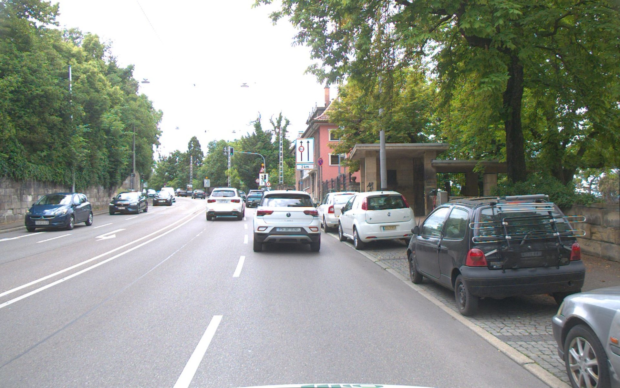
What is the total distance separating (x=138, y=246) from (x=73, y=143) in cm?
1892

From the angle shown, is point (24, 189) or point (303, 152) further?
point (303, 152)

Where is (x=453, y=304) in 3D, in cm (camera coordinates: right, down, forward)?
(198, 154, 746)

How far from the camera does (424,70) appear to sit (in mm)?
18034

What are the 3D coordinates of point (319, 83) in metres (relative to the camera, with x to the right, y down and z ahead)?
(0.10, -2.55, 12.95)

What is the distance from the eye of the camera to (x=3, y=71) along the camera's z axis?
80.9ft

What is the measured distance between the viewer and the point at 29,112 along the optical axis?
2501cm

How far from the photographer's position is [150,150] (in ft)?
218

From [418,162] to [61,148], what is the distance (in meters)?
20.2

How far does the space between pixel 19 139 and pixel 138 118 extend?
38284 millimetres

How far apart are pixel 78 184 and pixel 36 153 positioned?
4874 mm

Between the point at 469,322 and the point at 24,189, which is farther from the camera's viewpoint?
the point at 24,189

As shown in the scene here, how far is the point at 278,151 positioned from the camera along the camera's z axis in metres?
76.0

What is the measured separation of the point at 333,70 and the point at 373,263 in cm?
468

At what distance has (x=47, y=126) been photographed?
2852 cm

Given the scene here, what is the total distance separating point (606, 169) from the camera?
24.3 meters

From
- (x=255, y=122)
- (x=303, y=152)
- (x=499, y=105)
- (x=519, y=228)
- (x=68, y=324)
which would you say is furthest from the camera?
(x=255, y=122)

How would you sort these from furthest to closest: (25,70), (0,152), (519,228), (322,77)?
(25,70) > (0,152) > (322,77) > (519,228)

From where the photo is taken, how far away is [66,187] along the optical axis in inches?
1263

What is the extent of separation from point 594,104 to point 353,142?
16.2 metres

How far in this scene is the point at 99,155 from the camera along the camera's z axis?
3693 cm

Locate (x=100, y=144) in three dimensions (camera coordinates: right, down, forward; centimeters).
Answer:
(-1534, -319, 3724)

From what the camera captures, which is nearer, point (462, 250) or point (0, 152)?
point (462, 250)
